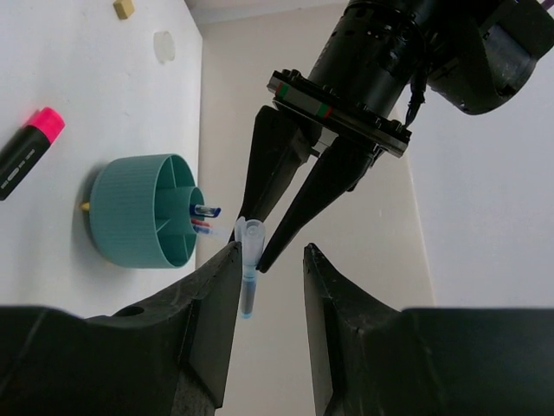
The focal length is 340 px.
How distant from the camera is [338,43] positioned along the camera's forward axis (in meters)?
0.20

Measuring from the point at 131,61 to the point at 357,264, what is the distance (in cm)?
56.7

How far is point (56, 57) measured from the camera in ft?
1.19

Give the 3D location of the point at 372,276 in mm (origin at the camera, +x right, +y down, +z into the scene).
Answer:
(188, 152, 724)

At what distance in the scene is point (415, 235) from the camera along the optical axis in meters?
0.73

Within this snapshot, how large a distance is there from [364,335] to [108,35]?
54.7 centimetres

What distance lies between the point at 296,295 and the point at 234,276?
627 millimetres

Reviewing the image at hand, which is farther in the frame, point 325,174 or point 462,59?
point 462,59

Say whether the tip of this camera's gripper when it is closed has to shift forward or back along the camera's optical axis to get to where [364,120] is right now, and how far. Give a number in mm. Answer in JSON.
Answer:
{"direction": "forward", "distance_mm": 24}

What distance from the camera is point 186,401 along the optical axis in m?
0.08

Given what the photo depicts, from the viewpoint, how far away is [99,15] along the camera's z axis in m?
0.44

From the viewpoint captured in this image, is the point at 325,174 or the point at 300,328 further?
the point at 300,328

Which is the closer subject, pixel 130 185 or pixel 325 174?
pixel 325 174

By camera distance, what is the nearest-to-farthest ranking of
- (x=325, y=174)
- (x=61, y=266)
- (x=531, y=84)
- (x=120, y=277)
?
(x=325, y=174) < (x=61, y=266) < (x=120, y=277) < (x=531, y=84)

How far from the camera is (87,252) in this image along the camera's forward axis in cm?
40.1

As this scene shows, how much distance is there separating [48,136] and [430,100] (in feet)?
2.67

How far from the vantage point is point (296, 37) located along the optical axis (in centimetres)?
85.5

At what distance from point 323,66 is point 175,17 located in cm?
63.9

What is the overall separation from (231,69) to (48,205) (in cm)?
62.9

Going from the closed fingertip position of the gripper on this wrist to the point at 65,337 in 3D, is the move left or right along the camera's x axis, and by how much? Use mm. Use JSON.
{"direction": "left", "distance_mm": 20}

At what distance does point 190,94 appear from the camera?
78.0 centimetres

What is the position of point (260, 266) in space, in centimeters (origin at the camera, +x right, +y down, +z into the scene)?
(-1.3, 3.2, 17.7)

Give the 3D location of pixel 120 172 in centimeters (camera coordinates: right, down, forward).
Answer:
(-19.2, -3.9, 39.6)

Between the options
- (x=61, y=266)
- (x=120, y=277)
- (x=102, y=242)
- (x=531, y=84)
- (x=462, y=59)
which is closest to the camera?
(x=462, y=59)

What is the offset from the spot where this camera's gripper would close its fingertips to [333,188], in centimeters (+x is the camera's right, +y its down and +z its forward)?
(3.1, -2.8, 2.3)

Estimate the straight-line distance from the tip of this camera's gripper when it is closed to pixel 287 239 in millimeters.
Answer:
27

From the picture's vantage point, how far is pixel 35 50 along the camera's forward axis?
0.34 m
